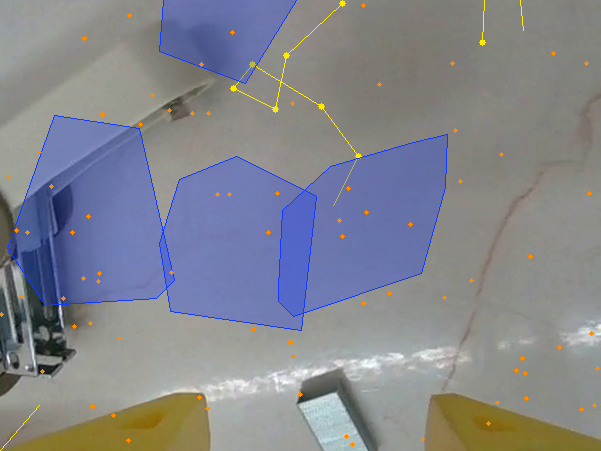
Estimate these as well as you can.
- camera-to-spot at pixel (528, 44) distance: 0.119 metres
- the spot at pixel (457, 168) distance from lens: 0.129 metres
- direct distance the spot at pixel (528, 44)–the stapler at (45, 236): 0.126 metres
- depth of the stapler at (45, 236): 0.145 metres
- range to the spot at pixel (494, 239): 0.133 metres
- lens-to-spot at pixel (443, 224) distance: 0.134 metres
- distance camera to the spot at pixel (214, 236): 0.146 metres
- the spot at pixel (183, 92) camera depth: 0.117 metres
